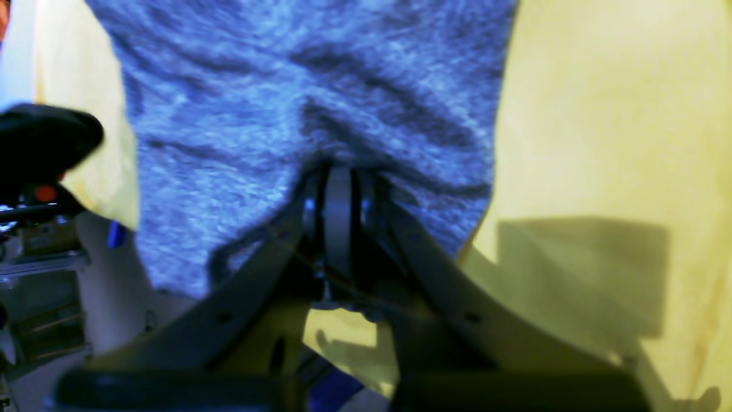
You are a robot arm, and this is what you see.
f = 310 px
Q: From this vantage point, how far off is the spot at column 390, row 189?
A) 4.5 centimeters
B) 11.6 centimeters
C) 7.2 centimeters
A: B
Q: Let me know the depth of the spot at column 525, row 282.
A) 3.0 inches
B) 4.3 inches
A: B
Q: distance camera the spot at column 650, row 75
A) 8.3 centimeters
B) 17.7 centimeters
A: A
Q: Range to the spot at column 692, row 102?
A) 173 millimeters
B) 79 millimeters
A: B
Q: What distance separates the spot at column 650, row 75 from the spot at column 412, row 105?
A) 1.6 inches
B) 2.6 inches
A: B
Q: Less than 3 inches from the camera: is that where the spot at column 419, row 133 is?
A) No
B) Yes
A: A
